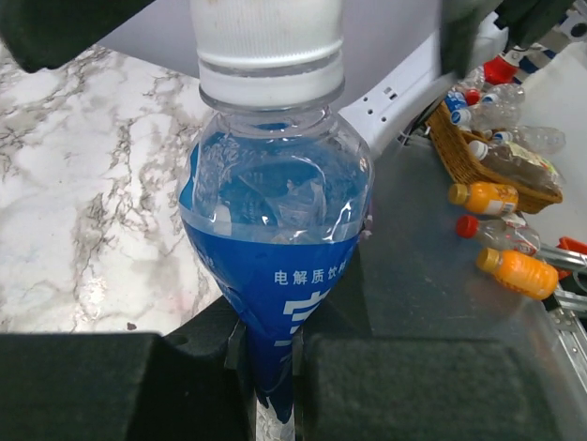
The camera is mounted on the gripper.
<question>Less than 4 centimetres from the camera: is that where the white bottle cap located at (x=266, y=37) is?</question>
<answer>no</answer>
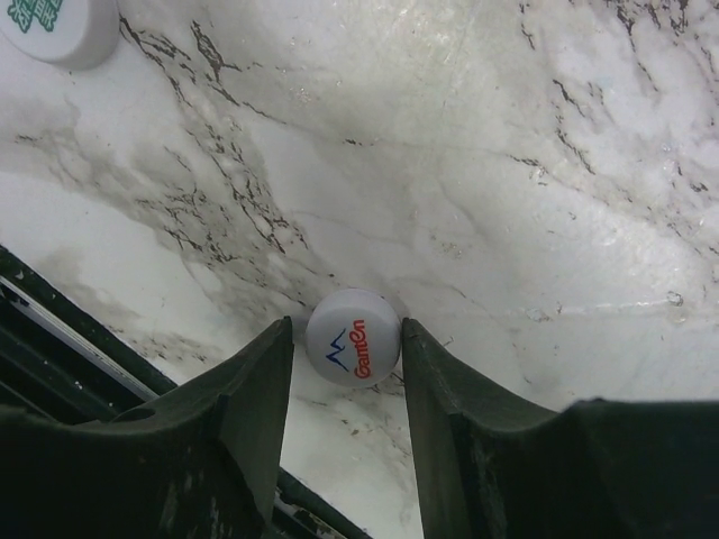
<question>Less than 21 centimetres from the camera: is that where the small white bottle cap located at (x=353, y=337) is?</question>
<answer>yes</answer>
